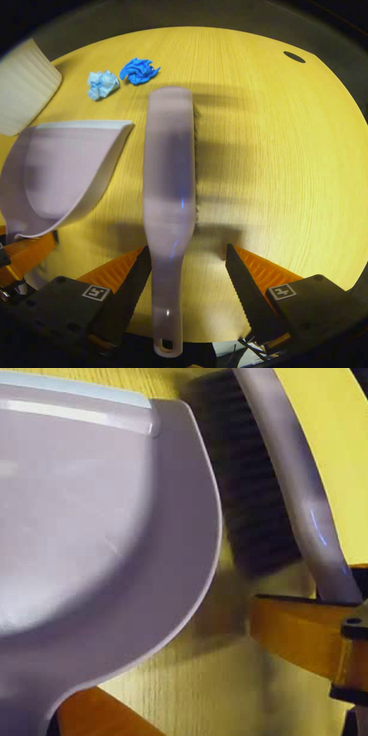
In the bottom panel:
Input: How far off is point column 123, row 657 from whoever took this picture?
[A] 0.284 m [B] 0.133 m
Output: [B]
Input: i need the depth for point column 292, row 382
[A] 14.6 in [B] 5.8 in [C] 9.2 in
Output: [A]
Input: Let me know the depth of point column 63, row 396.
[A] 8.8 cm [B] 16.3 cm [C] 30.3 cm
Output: [B]
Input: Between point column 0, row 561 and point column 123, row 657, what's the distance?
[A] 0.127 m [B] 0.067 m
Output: [B]
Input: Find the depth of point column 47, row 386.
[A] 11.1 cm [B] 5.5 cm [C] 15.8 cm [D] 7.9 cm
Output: [C]
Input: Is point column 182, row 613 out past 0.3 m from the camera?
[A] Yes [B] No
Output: [B]
